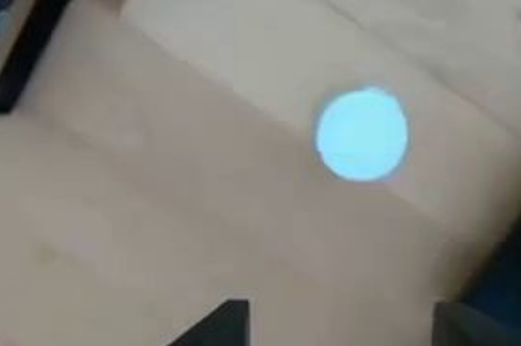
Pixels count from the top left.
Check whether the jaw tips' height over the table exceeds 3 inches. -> Yes.
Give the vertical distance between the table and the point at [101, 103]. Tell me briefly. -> The point at [101, 103] is 0.0 inches above the table.
